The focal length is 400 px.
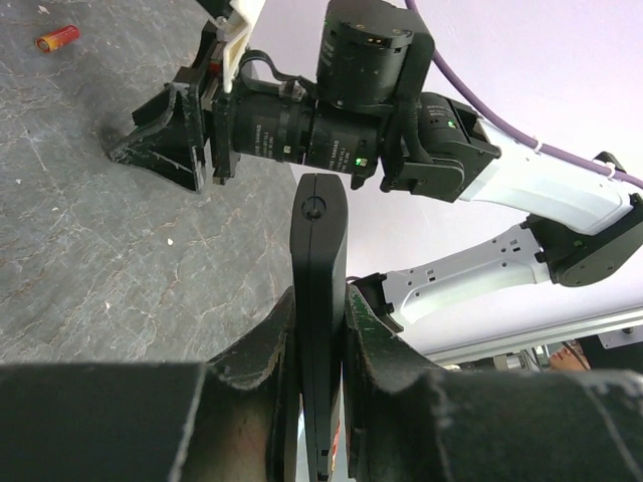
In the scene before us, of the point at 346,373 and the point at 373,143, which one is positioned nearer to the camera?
the point at 346,373

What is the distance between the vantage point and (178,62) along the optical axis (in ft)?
1.571

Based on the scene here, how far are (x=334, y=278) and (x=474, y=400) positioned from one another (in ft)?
0.203

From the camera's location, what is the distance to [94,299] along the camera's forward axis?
26.9 centimetres

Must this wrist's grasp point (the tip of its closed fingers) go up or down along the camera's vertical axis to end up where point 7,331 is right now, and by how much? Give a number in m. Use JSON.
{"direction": "down", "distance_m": 0.029}

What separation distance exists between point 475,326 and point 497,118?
23.94 inches

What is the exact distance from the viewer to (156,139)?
0.978 feet

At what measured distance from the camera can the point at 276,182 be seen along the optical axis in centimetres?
69.2

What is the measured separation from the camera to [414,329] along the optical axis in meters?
0.871

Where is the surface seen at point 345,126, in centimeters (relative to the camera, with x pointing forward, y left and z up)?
(28.4, -1.3, 8.4)

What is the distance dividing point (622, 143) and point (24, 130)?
34.80 inches

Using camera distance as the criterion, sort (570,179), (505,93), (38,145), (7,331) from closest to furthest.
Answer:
(7,331), (38,145), (570,179), (505,93)

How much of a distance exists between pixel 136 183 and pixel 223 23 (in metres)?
0.173

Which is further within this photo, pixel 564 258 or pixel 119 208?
pixel 564 258

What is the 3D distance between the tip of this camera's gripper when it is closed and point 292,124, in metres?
0.173

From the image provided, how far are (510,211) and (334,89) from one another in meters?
0.644

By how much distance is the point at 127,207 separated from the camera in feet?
1.065

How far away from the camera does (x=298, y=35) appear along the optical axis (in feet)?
2.516

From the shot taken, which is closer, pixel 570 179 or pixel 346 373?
pixel 346 373

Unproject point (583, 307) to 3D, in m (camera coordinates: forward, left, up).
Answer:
(0.799, -0.523, -0.135)

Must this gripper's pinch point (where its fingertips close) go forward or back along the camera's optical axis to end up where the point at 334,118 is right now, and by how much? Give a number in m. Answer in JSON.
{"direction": "forward", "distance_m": 0.134}

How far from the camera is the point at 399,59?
24.3 cm

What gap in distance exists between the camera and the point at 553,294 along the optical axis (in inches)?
31.54

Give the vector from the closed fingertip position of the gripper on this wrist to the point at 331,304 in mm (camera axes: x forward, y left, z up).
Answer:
(-52, -3, 4)

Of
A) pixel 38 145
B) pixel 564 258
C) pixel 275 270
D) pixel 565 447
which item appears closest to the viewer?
pixel 565 447

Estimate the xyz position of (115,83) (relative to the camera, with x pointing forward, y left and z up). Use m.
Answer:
(0.355, 0.194, 0.144)

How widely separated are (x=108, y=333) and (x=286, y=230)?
418mm
